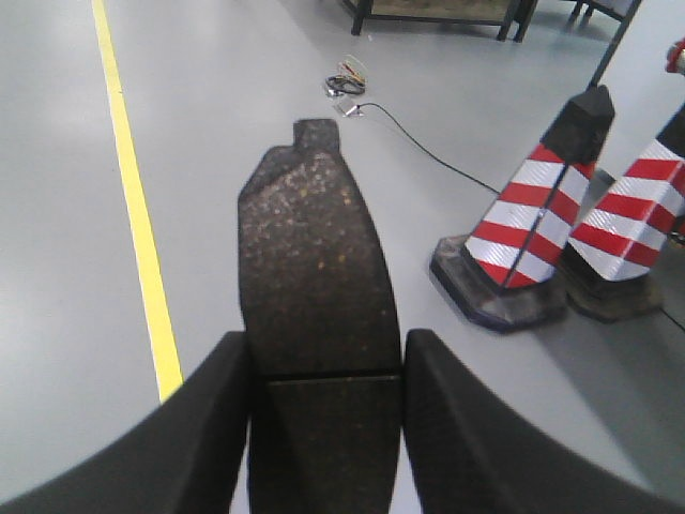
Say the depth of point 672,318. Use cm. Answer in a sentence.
From the lens, point 672,318 is about 174.7 cm away.
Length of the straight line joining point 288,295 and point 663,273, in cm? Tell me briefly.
Straight-line distance, point 288,295 to point 663,273: 219.4 cm.
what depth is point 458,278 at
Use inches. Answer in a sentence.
From the lens, point 458,278 is about 62.9 in away.
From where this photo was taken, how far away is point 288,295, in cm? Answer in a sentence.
From the lens, point 288,295 is about 11.8 cm away.
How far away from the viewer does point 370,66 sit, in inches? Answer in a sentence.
The depth of point 370,66 is 112.2 in.
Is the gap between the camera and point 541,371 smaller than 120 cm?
No.
